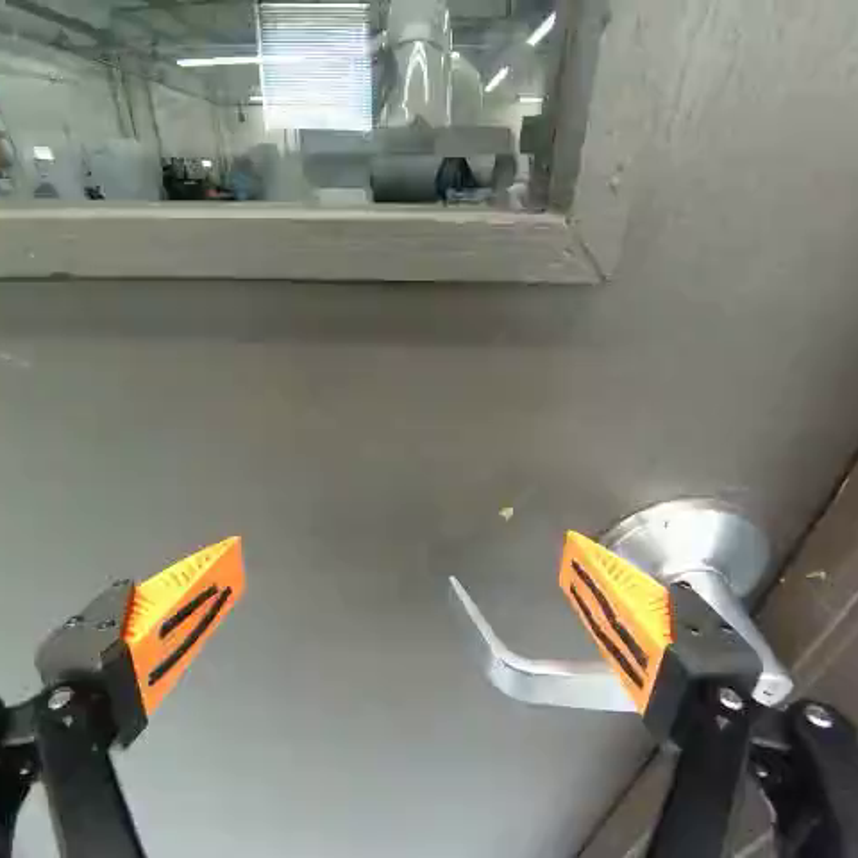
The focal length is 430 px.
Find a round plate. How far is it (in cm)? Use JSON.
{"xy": [689, 535], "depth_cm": 20.5}
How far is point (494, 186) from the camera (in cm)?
15.1
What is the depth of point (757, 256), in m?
0.153
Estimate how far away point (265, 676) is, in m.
0.289
